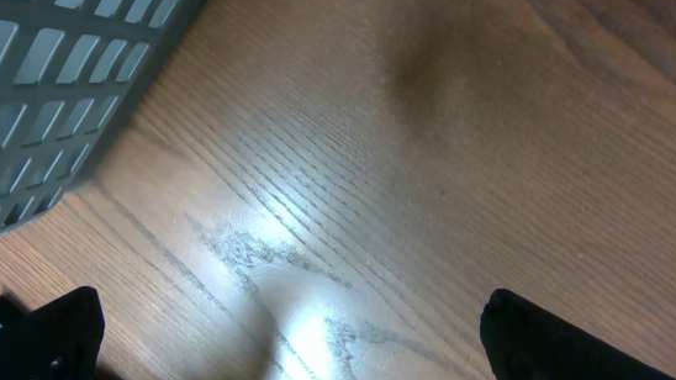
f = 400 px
Give the sideways, vertical and forward/back distances from the fingertips to the grey plastic basket at (37, 28). Use centimetres.
Left by 9.1 cm; up by 5.5 cm; forward by 8.1 cm.
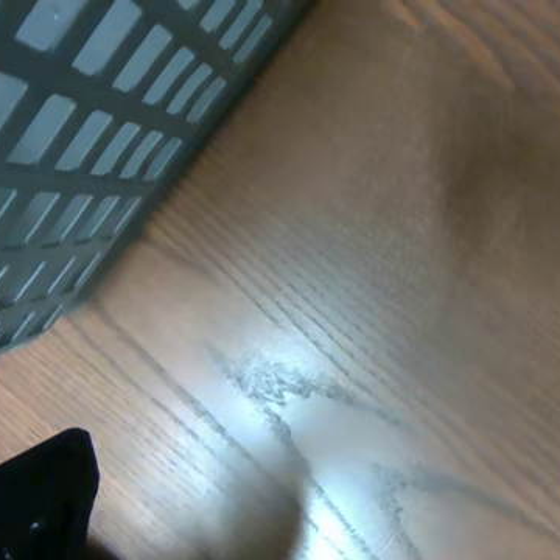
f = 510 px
Give the sideways, vertical and forward/back distances from the fingertips to the grey plastic basket at (25, 111). Use centimetres.
Left by 8.8 cm; up by 5.3 cm; forward by 8.1 cm.
